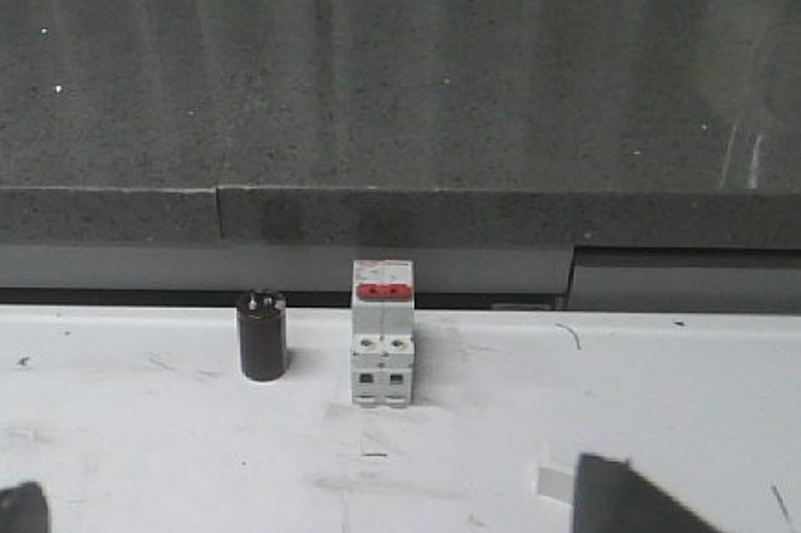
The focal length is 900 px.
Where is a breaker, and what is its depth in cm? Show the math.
Position in the image: (382, 282)
Edges: (384, 261), (384, 403)
Size in pixels = 403 - 261 = 142 px
Physical size ≈ 8.3 cm
Depth = focal length × physical size / size in pixels = 900 × 8.3 / 142 = 52.6 cm
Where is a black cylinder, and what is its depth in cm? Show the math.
Position in the image: (259, 306)
Edges: (260, 291), (263, 379)
Size in pixels = √((263 - 260)² + (379 - 291)²) = 88 px
Physical size ≈ 5.5 cm
Depth = focal length × physical size / size in pixels = 900 × 5.5 / 88 = 56.2 cm
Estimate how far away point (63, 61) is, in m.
0.725
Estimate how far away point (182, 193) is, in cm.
55.7
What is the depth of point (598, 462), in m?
0.113
